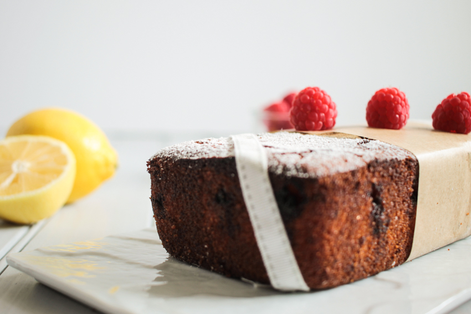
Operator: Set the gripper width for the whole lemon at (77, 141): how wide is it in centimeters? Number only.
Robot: 6.5
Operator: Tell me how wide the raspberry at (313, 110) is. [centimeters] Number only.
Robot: 2.2
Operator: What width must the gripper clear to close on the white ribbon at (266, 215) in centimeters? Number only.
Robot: 1.1
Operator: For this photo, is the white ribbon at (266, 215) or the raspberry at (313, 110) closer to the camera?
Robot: white ribbon
